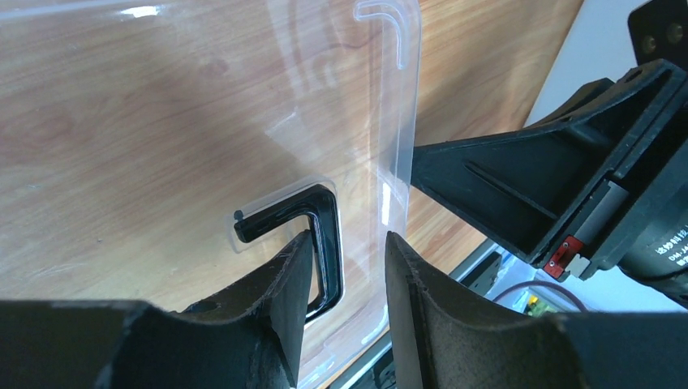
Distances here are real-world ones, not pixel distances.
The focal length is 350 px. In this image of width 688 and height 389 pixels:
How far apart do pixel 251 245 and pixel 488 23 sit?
0.560 ft

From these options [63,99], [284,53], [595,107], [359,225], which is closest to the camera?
[63,99]

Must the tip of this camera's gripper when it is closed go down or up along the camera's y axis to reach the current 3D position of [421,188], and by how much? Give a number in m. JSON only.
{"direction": "up", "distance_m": 0.022}

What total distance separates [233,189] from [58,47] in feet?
0.217

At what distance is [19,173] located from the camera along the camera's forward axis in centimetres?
8.9

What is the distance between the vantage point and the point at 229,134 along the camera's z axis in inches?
4.82

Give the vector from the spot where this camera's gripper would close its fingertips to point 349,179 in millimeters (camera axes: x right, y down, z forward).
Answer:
(1, -27, 28)

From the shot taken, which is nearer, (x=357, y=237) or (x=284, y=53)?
(x=284, y=53)

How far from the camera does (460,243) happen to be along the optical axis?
1.066ft

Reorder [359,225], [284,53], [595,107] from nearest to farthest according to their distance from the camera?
1. [284,53]
2. [595,107]
3. [359,225]

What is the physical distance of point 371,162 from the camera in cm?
18.3

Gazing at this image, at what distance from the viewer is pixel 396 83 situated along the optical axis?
0.165 m

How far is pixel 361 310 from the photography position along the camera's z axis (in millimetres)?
256

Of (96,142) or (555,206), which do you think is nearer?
(96,142)

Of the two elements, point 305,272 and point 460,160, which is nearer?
point 305,272

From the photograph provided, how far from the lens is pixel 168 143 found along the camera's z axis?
110mm

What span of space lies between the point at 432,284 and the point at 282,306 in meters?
0.038

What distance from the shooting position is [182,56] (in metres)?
0.101

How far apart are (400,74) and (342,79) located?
0.035 m

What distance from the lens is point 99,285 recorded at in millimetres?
118

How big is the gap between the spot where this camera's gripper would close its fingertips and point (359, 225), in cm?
5.4

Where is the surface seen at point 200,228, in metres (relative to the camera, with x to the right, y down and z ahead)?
(-0.057, 0.012, 0.133)

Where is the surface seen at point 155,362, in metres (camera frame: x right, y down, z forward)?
(-0.019, 0.016, 0.033)

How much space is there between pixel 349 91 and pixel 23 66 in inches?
4.07

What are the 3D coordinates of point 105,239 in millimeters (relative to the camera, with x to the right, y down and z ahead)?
(-79, 13, 112)

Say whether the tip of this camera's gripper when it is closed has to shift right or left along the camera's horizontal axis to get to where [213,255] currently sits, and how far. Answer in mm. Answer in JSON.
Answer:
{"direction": "left", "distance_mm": 55}
